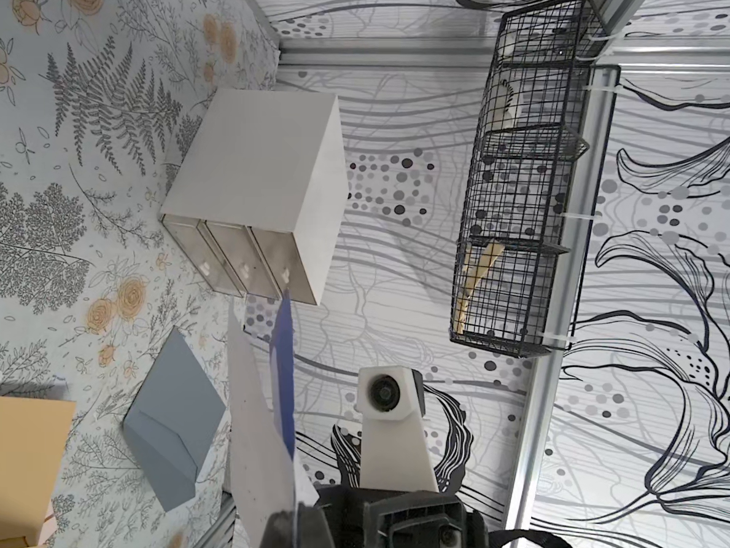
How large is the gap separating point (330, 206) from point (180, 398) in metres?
0.28

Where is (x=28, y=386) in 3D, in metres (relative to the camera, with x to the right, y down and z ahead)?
(-0.251, 0.078, 0.265)

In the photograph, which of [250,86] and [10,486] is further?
[250,86]

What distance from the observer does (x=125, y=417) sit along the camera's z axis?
0.38 meters

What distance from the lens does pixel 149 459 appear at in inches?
16.51

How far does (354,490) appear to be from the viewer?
0.743 feet

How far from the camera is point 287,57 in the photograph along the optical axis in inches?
26.60

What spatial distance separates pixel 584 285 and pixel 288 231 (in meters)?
0.45

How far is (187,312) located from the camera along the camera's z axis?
46.7 centimetres

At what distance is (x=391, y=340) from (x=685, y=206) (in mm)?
411

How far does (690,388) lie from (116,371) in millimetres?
703

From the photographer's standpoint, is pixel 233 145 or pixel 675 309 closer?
pixel 233 145

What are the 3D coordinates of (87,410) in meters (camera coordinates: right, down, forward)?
(-0.247, 0.114, 0.326)

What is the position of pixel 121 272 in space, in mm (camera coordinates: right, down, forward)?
(-224, -2, 347)

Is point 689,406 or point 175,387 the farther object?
point 689,406

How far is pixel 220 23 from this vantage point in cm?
45.2

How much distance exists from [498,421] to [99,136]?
61.6cm

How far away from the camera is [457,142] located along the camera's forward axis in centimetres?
66.5

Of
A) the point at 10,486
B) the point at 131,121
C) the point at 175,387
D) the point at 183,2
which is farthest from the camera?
the point at 175,387

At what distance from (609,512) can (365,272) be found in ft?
1.50

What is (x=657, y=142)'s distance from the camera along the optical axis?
0.63 metres

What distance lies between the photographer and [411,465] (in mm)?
256

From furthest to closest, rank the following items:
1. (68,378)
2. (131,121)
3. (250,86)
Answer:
(250,86)
(131,121)
(68,378)
